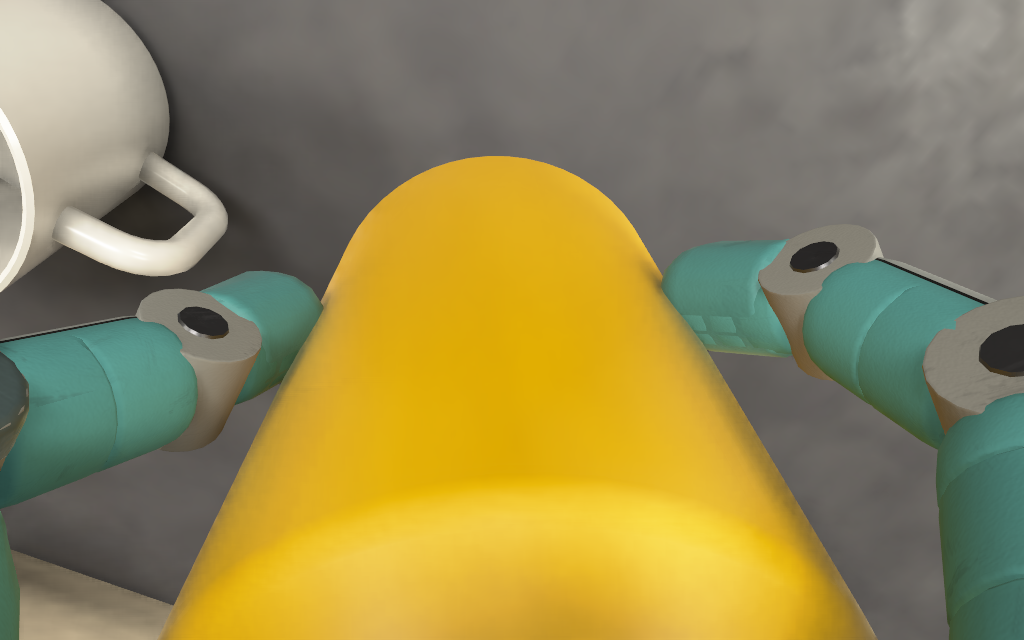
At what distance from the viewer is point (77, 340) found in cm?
10.1

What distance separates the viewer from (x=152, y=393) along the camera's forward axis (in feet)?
0.345

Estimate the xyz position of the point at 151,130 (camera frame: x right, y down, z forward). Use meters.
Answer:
(-0.129, -0.068, 0.263)

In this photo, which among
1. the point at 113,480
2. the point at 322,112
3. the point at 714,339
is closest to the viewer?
the point at 714,339

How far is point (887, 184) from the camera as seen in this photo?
300 mm

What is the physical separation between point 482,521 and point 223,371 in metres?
0.064

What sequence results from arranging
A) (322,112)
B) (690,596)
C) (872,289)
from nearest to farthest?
(690,596) → (872,289) → (322,112)

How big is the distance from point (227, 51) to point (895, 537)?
1.291 ft

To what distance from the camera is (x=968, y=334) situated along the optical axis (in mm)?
92

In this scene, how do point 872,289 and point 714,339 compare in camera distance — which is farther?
point 714,339

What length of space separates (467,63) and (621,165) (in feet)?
0.237

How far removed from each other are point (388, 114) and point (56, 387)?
20.9 centimetres

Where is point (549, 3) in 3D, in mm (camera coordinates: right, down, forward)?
(14, -115, 267)

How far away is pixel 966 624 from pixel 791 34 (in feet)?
0.828

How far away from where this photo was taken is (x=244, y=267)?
31.0cm

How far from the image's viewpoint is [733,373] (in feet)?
1.114

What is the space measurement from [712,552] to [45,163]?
202 mm

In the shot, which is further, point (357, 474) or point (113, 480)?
point (113, 480)

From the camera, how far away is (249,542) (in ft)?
0.257

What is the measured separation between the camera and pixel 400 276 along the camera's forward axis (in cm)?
13.1

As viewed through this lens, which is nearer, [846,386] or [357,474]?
[357,474]

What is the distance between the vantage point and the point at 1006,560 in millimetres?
69

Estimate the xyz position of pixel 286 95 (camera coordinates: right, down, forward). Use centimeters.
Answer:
(-8.6, -8.6, 27.9)
